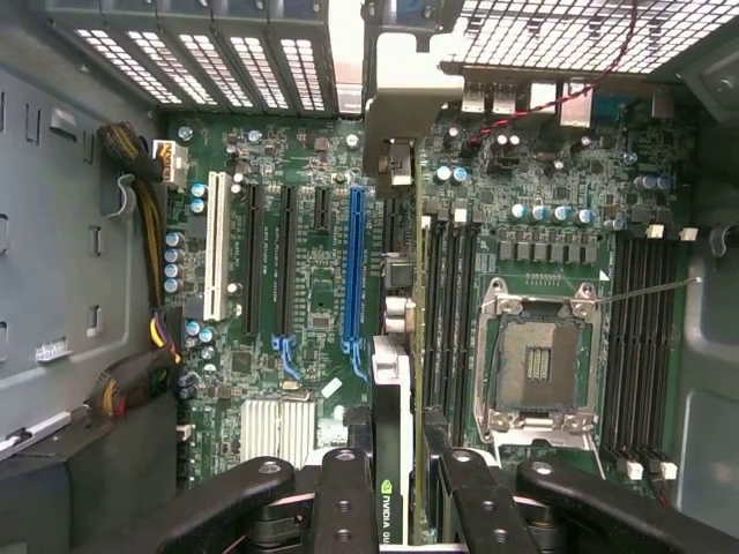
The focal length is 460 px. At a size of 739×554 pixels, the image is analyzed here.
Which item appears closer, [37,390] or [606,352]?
[37,390]

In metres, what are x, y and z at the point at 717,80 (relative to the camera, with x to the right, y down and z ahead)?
(0.165, -0.096, 0.213)

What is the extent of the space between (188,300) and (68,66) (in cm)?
13.3

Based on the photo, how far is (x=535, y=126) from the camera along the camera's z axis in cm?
27.1

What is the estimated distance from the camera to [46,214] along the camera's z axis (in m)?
0.182

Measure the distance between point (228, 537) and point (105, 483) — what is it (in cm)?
13.3

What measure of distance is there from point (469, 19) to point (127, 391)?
0.229 m

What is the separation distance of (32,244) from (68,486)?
93mm

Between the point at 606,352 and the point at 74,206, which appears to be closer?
the point at 74,206

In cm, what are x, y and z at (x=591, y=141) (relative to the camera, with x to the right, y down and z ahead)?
(13.6, -8.6, 27.4)

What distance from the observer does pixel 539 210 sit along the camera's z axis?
0.272m

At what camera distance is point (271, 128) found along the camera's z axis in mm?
273

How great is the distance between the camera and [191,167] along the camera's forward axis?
10.73 inches

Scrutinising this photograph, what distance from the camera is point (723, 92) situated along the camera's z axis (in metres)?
0.215

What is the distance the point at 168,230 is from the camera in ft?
0.897

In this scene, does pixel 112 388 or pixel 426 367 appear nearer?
pixel 112 388

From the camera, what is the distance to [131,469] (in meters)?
0.208
